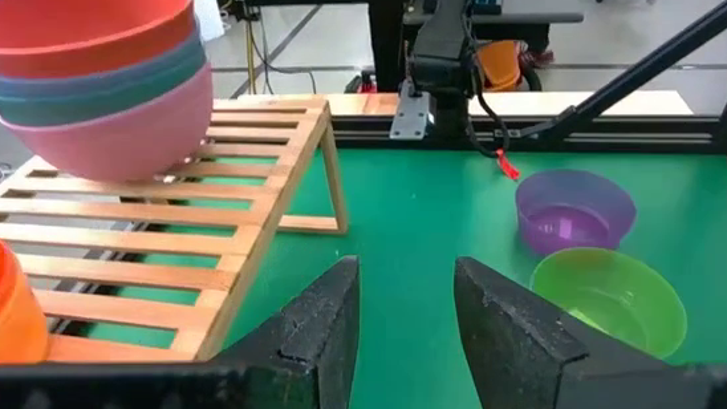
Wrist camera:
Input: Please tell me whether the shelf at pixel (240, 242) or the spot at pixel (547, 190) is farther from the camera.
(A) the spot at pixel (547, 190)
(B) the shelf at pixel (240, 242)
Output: (A) the spot at pixel (547, 190)
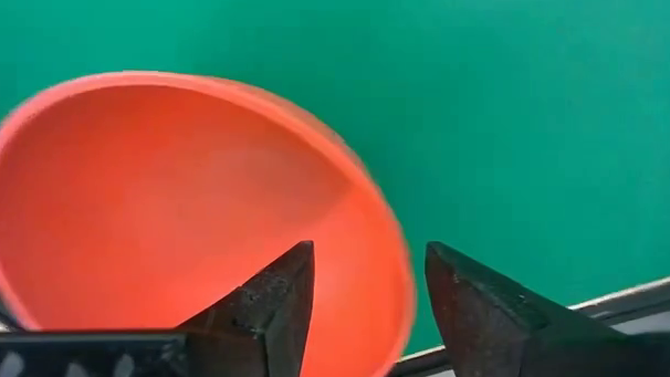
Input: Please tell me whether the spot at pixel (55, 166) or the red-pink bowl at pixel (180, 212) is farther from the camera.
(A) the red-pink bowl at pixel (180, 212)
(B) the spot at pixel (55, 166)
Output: (A) the red-pink bowl at pixel (180, 212)
